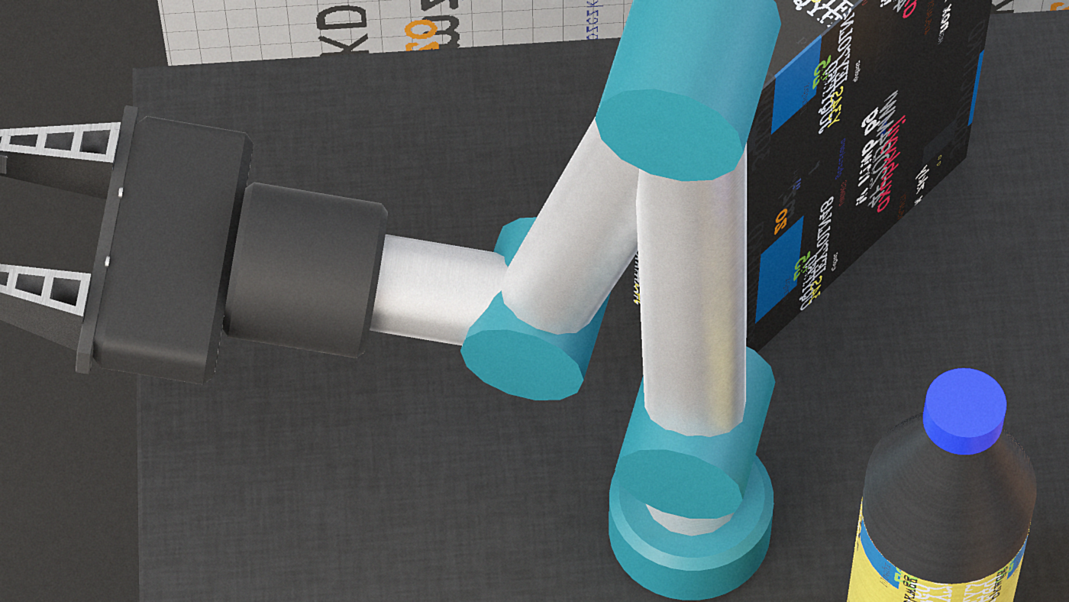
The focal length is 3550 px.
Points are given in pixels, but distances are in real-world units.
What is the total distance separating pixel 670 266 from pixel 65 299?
0.937ft

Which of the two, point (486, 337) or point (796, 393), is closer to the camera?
point (486, 337)

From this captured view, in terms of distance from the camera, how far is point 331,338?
4.828 ft

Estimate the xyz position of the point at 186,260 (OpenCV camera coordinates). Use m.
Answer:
(-0.144, -0.017, 1.471)

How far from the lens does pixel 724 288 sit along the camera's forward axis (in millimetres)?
1339

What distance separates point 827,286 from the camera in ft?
5.243

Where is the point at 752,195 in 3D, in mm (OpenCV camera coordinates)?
(90, -43, 1459)

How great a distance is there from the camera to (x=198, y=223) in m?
1.480

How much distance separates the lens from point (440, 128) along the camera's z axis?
1648 millimetres

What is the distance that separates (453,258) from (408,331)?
36 millimetres

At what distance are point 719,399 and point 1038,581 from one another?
0.656 feet

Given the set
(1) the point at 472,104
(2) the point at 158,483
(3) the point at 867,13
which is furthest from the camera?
(1) the point at 472,104

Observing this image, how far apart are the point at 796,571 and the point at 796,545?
0.51 inches

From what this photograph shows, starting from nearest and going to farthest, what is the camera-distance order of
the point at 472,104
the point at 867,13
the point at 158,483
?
the point at 867,13 → the point at 158,483 → the point at 472,104

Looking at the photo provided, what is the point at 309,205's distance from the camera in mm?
1472

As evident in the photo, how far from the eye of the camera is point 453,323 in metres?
1.479

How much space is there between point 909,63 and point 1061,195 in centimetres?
15.6

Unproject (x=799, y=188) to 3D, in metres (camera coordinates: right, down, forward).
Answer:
(0.112, -0.047, 1.496)

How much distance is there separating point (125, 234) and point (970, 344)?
1.257ft

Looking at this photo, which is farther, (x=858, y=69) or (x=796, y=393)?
(x=796, y=393)

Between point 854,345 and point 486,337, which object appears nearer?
point 486,337

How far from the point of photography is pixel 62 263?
8.595 ft

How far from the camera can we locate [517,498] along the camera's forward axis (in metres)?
1.544
